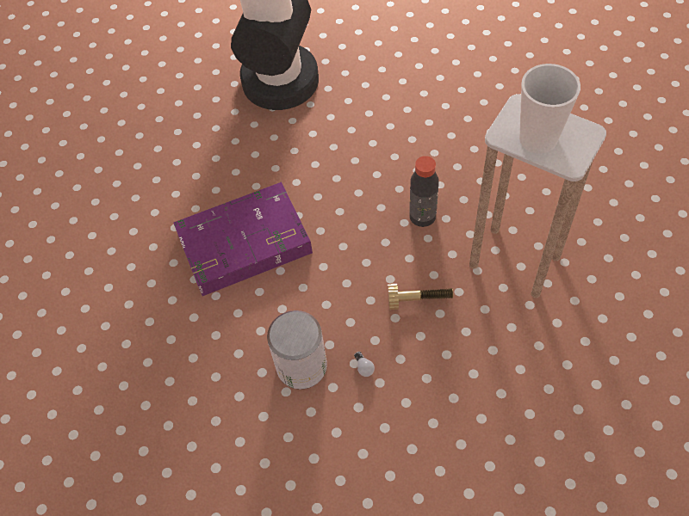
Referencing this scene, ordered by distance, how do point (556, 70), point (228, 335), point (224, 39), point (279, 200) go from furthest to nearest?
point (224, 39) > point (279, 200) > point (228, 335) > point (556, 70)

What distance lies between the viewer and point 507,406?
1150 millimetres

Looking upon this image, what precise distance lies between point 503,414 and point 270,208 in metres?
0.480

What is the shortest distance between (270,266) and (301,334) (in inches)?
8.13

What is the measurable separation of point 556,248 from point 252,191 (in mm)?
500

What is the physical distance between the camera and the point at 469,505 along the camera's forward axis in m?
1.082

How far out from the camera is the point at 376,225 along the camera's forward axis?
131.8 centimetres

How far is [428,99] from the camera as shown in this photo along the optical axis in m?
1.452

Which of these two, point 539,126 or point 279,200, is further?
point 279,200

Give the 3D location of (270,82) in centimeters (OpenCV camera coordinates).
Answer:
(-13.1, -30.7, 143.8)

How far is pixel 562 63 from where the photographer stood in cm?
148.0

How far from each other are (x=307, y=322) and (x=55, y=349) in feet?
1.330

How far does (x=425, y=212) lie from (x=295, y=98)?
33.7cm

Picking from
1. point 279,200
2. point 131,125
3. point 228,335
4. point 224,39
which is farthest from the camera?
point 224,39

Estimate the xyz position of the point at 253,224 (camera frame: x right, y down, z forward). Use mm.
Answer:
(-143, -52, 1290)

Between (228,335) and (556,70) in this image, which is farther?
(228,335)

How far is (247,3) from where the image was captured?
129.1 centimetres

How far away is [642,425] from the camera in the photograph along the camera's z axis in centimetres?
112.6

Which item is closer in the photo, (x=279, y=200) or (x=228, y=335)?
(x=228, y=335)

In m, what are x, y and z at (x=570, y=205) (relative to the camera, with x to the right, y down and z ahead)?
(0.315, -0.073, 1.143)

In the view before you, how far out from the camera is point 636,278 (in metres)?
1.245

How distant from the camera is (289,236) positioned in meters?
1.275

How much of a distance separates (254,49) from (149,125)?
0.248 metres
